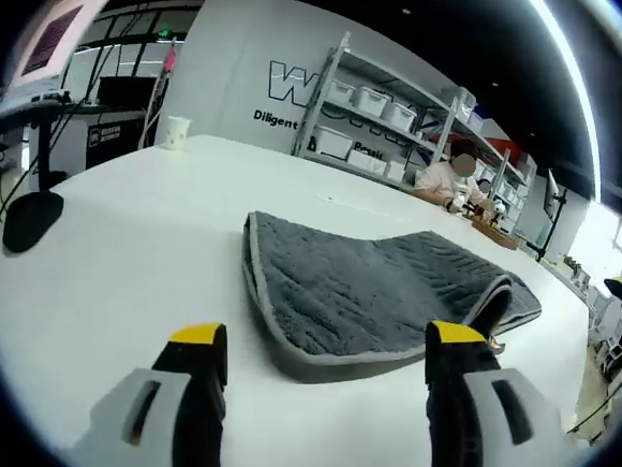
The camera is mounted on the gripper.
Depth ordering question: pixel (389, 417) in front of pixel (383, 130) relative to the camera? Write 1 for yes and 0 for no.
1
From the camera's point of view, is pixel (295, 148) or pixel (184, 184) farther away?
pixel (295, 148)
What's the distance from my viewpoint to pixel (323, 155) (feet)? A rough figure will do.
7 ft
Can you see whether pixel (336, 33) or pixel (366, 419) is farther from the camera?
pixel (336, 33)
